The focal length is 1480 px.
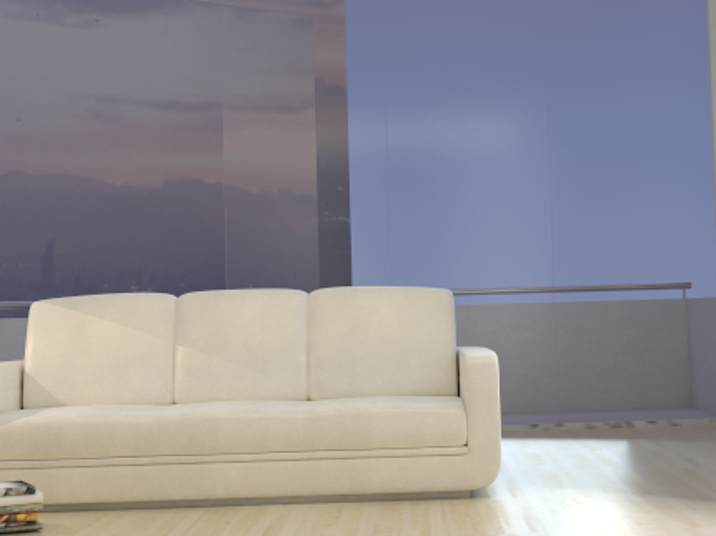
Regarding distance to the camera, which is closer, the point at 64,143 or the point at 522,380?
the point at 522,380

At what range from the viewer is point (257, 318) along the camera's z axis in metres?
6.47

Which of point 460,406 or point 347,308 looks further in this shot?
point 347,308

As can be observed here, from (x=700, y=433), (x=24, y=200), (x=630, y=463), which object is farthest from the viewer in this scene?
(x=24, y=200)

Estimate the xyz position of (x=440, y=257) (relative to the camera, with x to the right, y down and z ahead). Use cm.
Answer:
(50, -7, 899)

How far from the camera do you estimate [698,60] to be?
8.97 meters

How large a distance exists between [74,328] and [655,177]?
4.00 meters

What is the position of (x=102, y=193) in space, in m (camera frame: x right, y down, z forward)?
(-2.48, -0.72, 14.55)

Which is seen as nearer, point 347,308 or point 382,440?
point 382,440

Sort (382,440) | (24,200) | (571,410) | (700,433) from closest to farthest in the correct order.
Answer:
(382,440), (700,433), (571,410), (24,200)

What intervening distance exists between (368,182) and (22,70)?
615 cm

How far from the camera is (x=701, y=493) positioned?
5694 mm

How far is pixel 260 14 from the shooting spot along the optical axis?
9.07 m

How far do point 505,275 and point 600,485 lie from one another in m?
3.02

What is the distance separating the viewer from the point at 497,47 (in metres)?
9.01

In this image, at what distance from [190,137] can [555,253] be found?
6.98 meters

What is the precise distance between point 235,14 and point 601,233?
8.59ft

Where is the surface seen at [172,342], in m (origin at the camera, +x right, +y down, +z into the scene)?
(-0.80, 0.32, 6.48)

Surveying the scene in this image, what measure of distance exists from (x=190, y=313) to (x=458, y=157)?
2.96 metres

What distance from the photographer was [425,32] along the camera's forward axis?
29.6ft

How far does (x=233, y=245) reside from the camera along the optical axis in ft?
29.7

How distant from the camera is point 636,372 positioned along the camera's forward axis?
351 inches

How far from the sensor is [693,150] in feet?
29.4
